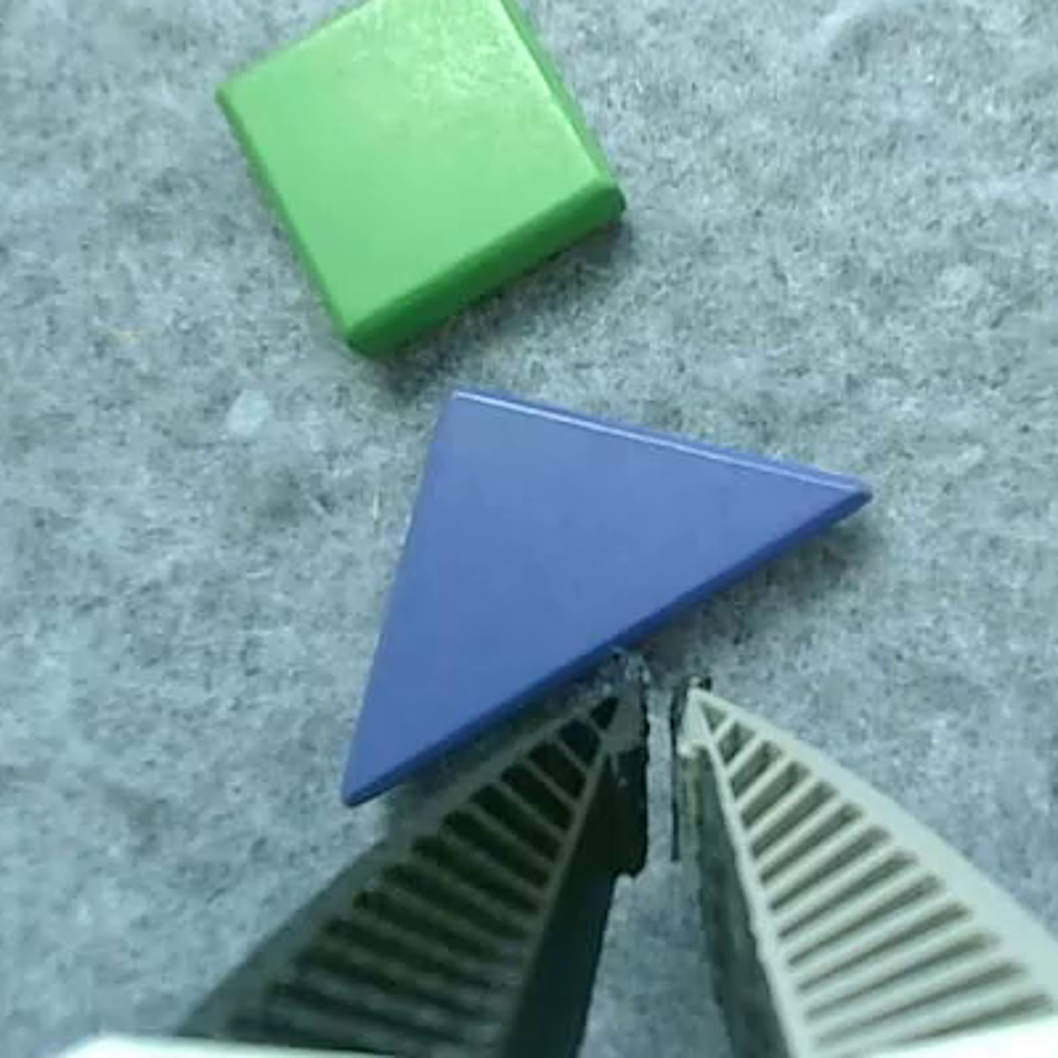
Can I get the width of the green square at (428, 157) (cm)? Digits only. 3.4
